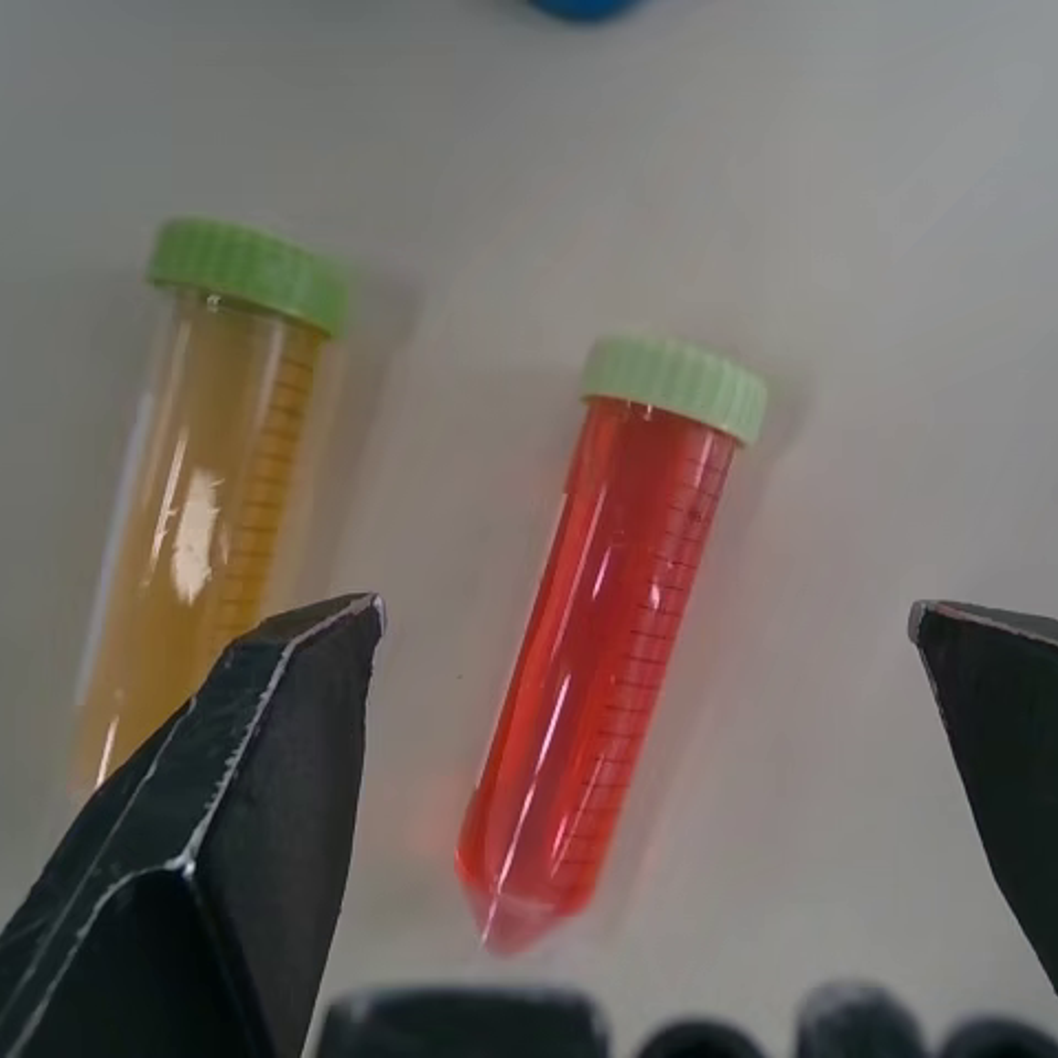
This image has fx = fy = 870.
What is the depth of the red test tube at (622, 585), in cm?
17.1
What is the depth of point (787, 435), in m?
0.186
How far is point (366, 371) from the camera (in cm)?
18.7
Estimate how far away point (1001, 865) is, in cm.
8.4
